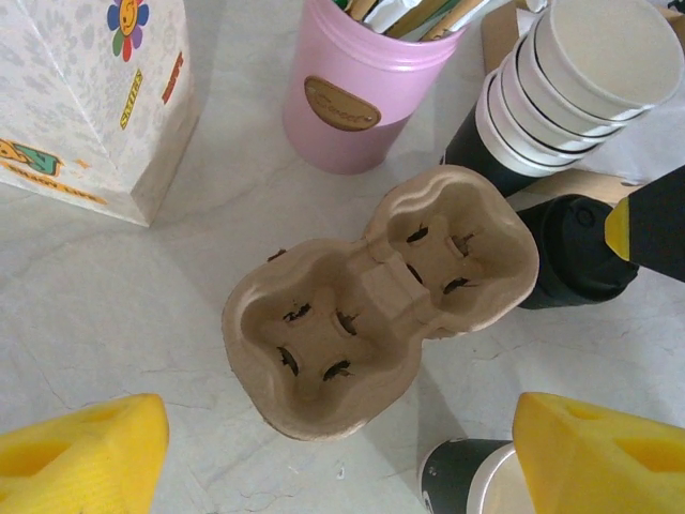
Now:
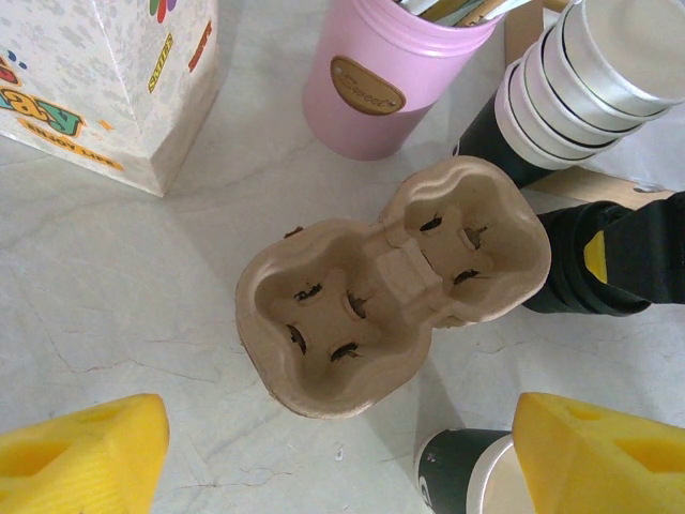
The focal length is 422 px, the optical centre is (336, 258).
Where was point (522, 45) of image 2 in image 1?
[500, 52]
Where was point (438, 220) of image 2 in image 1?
[424, 230]
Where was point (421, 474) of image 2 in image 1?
[424, 488]
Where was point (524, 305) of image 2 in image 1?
[520, 307]
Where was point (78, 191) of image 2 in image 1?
[65, 227]
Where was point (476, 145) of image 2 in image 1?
[462, 153]
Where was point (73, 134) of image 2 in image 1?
[53, 173]
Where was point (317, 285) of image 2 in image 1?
[305, 305]
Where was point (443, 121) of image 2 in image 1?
[426, 129]
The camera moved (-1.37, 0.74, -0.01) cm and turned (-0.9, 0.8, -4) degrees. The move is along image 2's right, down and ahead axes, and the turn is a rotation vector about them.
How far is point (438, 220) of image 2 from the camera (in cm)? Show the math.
In image 1: (424, 230)
Lens distortion: small
Without the rotation = (424, 230) rotated by (0.9, -0.8, 4) degrees = (420, 229)
Parallax in x = 420 - 438 = -18 px
Pixels from centre = 420 - 336 = 84 px
Depth = (focal length · move right - pixels from centre · move ahead) / parallax = (422 · (-1.37) - 84 · (-0.01)) / (-18) = (-578.14 - (-0.84)) / (-18) = -577.3 / (-18) = 32.1 cm
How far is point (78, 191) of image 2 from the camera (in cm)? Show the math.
In image 1: (65, 227)
Lens distortion: small
Without the rotation = (65, 227) rotated by (0.9, -0.8, 4) degrees = (59, 201)
Parallax in x = 59 - 78 = -19 px
Pixels from centre = 59 - 336 = -277 px
Depth = (focal length · move right - pixels from centre · move ahead) / parallax = (422 · (-1.37) - (-277) · (-0.01)) / (-19) = (-578.14 - 2.77) / (-19) = -580.91 / (-19) = 30.6 cm
